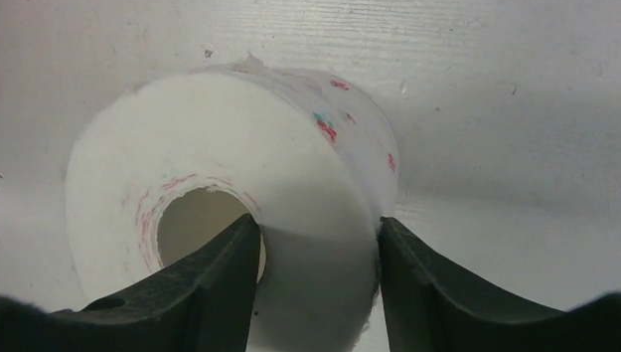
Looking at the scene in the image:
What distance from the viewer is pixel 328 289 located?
0.436 feet

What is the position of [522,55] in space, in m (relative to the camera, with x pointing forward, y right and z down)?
(0.204, 0.103, -0.059)

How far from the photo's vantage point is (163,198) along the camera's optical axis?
5.48 inches

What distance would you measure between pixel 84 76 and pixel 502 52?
24.4 cm

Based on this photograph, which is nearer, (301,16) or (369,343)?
(301,16)

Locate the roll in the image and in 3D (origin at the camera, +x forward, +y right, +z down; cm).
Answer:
(207, 150), at (13.2, -3.1, -0.8)

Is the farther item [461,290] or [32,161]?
[32,161]

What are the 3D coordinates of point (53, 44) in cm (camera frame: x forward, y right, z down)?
(27.4, -16.1, -8.3)

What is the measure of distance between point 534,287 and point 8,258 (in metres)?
0.359

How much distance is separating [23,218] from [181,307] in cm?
30.5

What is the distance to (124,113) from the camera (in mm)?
136

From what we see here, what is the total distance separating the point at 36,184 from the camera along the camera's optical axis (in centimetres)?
30.3

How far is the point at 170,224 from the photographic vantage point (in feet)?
0.469

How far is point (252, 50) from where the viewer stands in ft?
0.788

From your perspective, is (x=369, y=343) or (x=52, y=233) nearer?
(x=369, y=343)

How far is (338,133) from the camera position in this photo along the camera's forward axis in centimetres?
13.4

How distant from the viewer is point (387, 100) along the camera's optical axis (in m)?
0.226

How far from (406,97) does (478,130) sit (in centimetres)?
4.0
